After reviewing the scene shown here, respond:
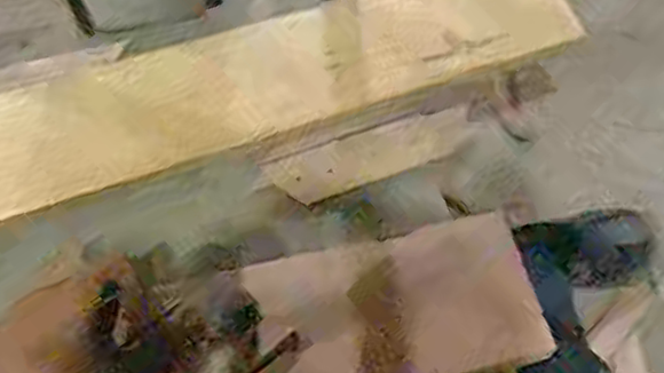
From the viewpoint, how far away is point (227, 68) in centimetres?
65.7

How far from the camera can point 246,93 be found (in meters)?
0.666

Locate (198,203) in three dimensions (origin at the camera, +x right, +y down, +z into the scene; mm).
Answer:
(-103, 12, 605)

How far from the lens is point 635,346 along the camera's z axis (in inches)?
37.78

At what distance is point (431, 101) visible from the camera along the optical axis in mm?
634

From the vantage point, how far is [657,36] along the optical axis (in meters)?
1.231

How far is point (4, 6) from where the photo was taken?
0.630 metres

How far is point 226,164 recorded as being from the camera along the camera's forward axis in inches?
24.20

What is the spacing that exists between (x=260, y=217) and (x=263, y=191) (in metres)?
0.021

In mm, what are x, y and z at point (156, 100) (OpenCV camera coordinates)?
(-147, -74, 653)

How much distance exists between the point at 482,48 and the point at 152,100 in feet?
0.921

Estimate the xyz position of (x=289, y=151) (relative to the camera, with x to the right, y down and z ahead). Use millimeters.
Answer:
(-34, -29, 619)

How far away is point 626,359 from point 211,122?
24.03 inches

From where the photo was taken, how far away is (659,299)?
0.979 meters

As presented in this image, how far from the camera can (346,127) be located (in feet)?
2.055

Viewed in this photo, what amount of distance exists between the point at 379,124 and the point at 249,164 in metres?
0.110
